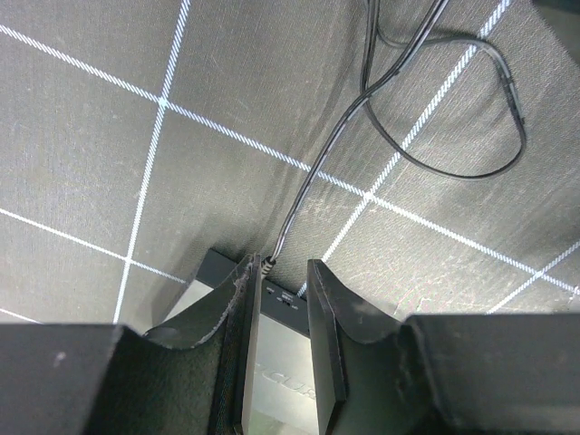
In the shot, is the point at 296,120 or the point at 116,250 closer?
the point at 296,120

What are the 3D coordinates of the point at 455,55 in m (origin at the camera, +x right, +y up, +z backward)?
(0.062, 0.061, -0.132)

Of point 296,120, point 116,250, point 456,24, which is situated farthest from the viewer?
point 116,250

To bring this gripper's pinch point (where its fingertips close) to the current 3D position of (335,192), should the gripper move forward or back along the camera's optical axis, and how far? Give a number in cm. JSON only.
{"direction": "forward", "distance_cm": 2.3}

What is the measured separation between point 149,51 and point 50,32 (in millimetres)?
42

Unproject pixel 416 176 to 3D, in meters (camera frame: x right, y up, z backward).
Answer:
(0.057, 0.020, -0.162)

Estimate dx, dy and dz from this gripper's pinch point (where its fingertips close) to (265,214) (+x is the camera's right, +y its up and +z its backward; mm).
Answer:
(-10, 21, -36)

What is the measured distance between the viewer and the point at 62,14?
140mm

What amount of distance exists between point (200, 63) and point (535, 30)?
12.5cm

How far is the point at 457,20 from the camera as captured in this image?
12.5cm

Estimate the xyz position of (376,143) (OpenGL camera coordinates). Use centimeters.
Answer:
(3.8, 3.3, -15.6)

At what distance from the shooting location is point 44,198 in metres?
0.197

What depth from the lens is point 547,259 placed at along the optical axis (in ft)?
0.592

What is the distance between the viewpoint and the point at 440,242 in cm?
18.2

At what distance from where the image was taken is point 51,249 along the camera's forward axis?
22.2 cm

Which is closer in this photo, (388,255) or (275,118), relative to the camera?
(275,118)

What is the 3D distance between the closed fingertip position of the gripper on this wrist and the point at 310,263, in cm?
1.9

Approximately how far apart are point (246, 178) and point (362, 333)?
0.119 metres

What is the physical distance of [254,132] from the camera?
0.160m

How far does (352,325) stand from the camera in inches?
2.95

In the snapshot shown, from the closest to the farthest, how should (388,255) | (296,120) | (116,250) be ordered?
(296,120) → (388,255) → (116,250)

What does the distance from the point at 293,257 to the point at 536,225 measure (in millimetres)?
123

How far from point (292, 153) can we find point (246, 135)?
22mm

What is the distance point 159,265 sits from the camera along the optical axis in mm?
218

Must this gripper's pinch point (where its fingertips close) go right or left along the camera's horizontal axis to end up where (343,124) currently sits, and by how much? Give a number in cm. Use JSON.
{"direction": "right", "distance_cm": 2.6}

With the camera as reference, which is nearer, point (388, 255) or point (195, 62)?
point (195, 62)

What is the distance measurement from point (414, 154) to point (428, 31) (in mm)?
49
